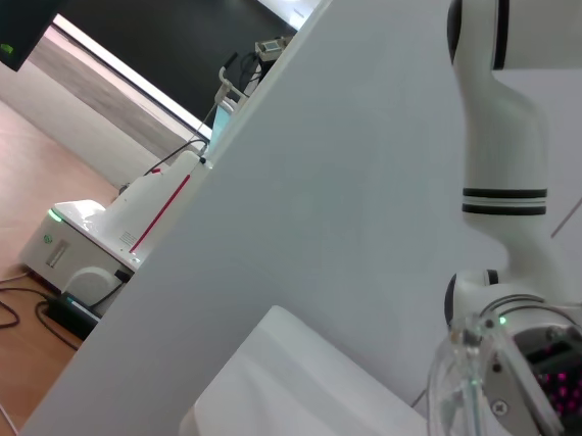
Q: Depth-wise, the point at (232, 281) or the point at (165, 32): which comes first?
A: The point at (232, 281)
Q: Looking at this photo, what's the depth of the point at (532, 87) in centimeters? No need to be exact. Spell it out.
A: Seventy-one centimetres
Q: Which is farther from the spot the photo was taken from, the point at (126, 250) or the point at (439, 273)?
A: The point at (126, 250)
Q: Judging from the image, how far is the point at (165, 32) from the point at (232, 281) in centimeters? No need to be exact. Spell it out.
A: Three hundred seventy-seven centimetres
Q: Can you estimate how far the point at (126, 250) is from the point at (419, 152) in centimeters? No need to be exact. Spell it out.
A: One hundred twenty-one centimetres
